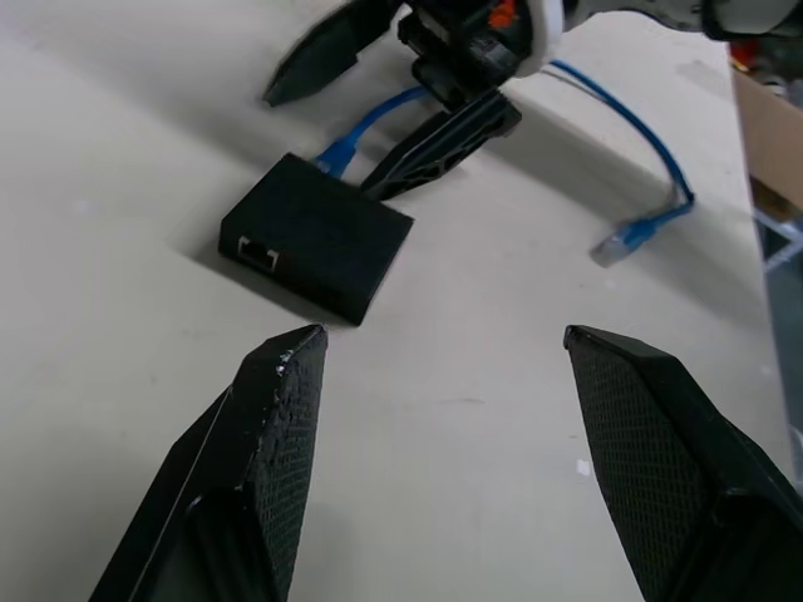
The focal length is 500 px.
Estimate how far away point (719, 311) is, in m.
0.25
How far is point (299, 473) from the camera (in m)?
0.08
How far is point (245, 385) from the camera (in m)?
0.07
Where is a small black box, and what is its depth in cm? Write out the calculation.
Location: (305, 228)
Endpoints: (245, 198), (385, 271)
Apparent size = √((385 - 245)² + (271 - 198)²) = 158 px
Actual size ≈ 5.4 cm
Depth = focal length × actual size / apparent size = 500 × 5.4 / 158 = 17.1 cm
